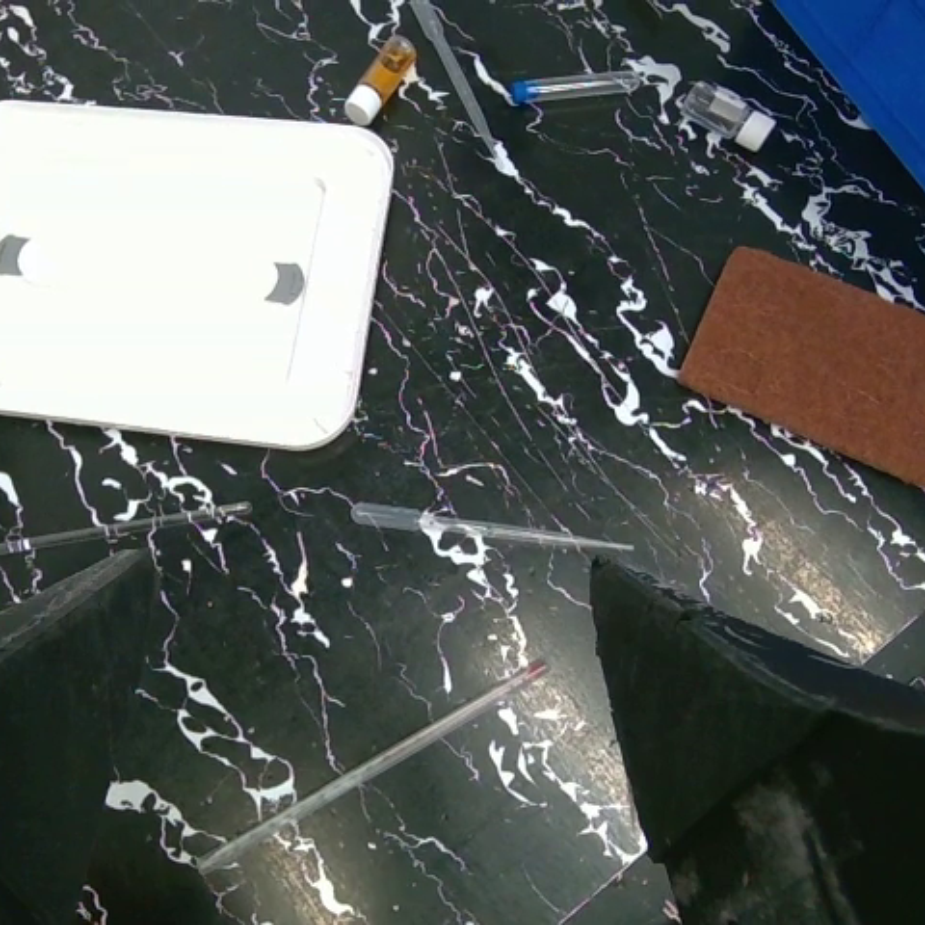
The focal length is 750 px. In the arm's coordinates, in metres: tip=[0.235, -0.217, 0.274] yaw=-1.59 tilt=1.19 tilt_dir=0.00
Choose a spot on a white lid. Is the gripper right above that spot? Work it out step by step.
White lid: pixel (365, 105)
Where the gripper would land: (397, 664)
Offset right in the image ≈ -0.019 m
Offset up in the image ≈ 0.349 m
Image right, in the arm's axes = (cos(yaw), sin(yaw)) = (cos(-1.59), sin(-1.59)) = (-0.019, -1.000)
Image up, in the arm's axes = (-sin(yaw), cos(yaw)) = (1.000, -0.019)
Move = offset right × image right + offset up × image up = -0.019 × (-0.019, -1.000) + 0.349 × (1.000, -0.019) = (0.349, 0.012) m
Target = tip + move = (0.235, -0.217) + (0.349, 0.012) = (0.584, -0.205) m
Length of the move = √(0.349² + 0.012²) = 0.349 m
Lined up (within 0.02 m)? 0.349 ≥ 0.02, so no
